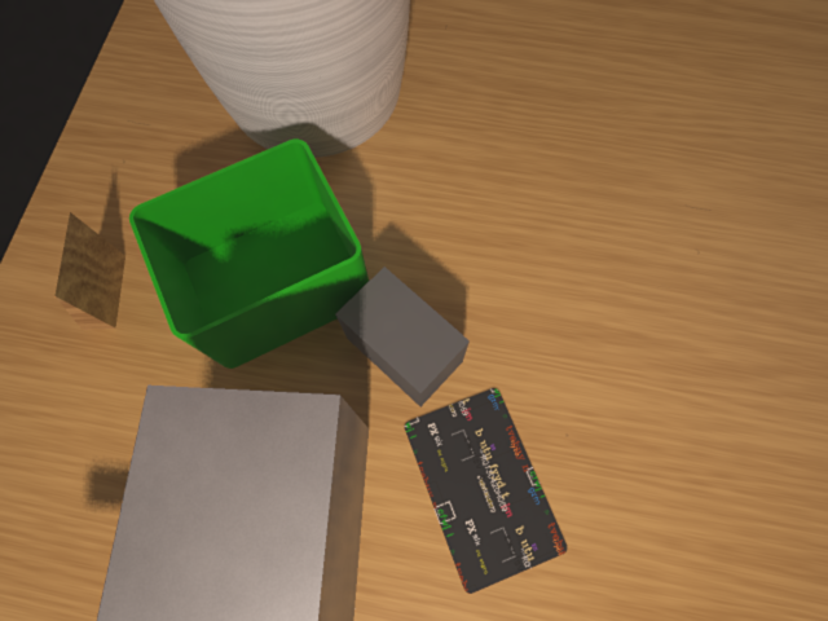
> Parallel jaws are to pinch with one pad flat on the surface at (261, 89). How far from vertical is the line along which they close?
86 degrees.
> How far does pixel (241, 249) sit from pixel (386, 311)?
11.0 cm.
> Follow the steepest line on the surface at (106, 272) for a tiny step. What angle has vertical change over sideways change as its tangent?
90 degrees.
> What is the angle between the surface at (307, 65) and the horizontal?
87 degrees.
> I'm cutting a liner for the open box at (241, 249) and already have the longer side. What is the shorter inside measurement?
7.0 cm.
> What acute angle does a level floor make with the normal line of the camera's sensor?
71 degrees.
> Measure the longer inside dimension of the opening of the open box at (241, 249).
8.7 cm.
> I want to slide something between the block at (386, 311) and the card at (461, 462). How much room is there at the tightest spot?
0.4 cm.
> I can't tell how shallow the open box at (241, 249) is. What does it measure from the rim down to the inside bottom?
5.8 cm.
